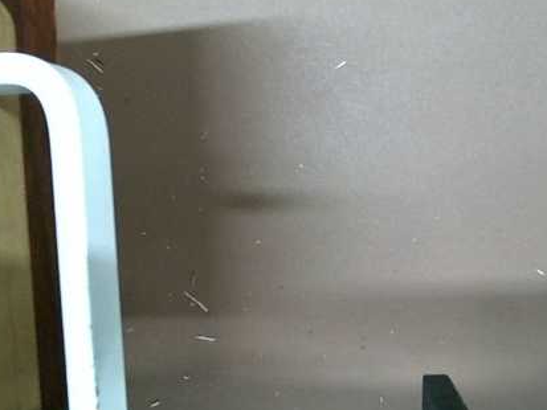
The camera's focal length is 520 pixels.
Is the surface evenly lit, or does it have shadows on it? It has soft shadows.
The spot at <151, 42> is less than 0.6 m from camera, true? Yes
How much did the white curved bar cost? I can't tell from a photo.
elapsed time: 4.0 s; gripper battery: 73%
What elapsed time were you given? The elapsed time given is 4.0 s.
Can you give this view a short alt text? A white curved bar at the left of a grey-brown surface scattered with small pale bits of debris.
